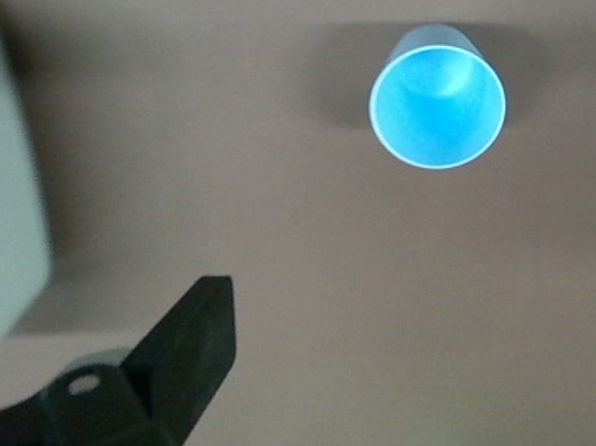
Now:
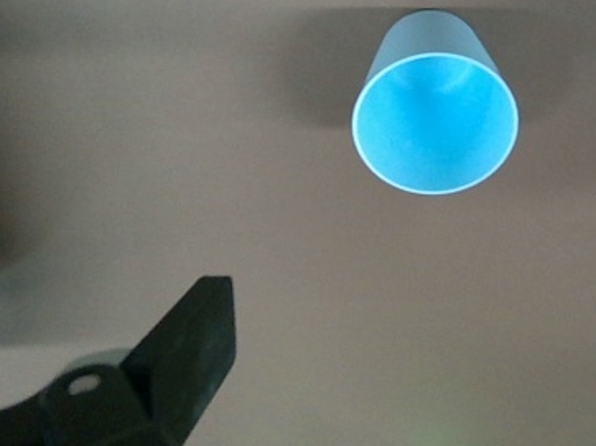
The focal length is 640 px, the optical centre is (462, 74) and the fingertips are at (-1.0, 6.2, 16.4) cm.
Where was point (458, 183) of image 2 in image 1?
[458, 159]
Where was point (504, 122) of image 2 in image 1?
[496, 109]
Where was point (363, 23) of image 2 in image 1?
[379, 35]
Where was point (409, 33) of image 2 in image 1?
[416, 37]
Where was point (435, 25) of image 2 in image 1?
[438, 31]
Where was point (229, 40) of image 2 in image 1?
[268, 48]
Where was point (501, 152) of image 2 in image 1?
[493, 131]
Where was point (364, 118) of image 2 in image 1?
[379, 103]
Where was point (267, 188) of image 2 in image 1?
[292, 181]
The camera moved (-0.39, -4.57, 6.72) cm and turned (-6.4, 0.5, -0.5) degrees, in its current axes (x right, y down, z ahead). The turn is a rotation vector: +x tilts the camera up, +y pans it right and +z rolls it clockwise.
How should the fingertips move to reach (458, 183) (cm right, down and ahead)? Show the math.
Match in image 1: (458, 159)
Lens distortion: small
Corrected for the turn = (458, 159) rotated by (6.4, -0.5, 0.5) degrees = (452, 87)
Shift in y = 87 - 183 = -96 px
Pixels from centre = 87 - 74 = 13 px
Depth = (focal length × move down - pixels from centre × move ahead) / shift = (640 × (-4.57) - 13 × 6.72) / (-96) = (-2924.8 - 87.36) / (-96) = -3012.16 / (-96) = 31.4 cm
Right of the camera = (x - centre x) × depth / focal length = (458 - 462) × 31.4 / 640 = -0.2 cm
Down from the camera = (y - centre y) × depth / focal length = (183 - 74) × 31.4 / 640 = 5.3 cm
From the fingertips = (right, down, depth) - fingertips = (-0.2, 5.3, 31.4) - (-1.0, 6.2, 16.4) = (0.8, -0.9, 15.0) cm
Between the fingers? no
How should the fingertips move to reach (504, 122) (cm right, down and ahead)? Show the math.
Match in image 1: (496, 109)
Lens distortion: small
Corrected for the turn = (496, 109) rotated by (6.4, -0.5, 0.5) degrees = (490, 38)
Shift in y = 38 - 122 = -84 px
Pixels from centre = 38 - 74 = -36 px
Depth = (focal length × move down - pixels from centre × move ahead) / shift = (640 × (-4.57) - (-36) × 6.72) / (-84) = (-2924.8 - (-241.92)) / (-84) = -2682.88 / (-84) = 31.9 cm
Right of the camera = (x - centre x) × depth / focal length = (504 - 462) × 31.9 / 640 = 2.1 cm
Down from the camera = (y - centre y) × depth / focal length = (122 - 74) × 31.9 / 640 = 2.4 cm
From the fingertips = (right, down, depth) - fingertips = (2.1, 2.4, 31.9) - (-1.0, 6.2, 16.4) = (3.1, -3.8, 15.5) cm
Between the fingers? no
